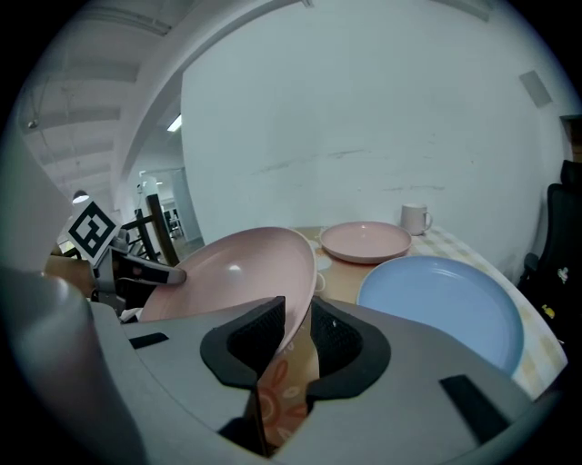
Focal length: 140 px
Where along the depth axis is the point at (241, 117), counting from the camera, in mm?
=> 534 mm
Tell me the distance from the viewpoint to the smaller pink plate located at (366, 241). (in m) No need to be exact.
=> 0.38 m
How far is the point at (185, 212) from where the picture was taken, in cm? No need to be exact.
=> 358 cm
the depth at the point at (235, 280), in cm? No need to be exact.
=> 19 cm
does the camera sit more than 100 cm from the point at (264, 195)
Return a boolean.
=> False
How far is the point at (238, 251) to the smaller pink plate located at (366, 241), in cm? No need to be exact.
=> 34 cm
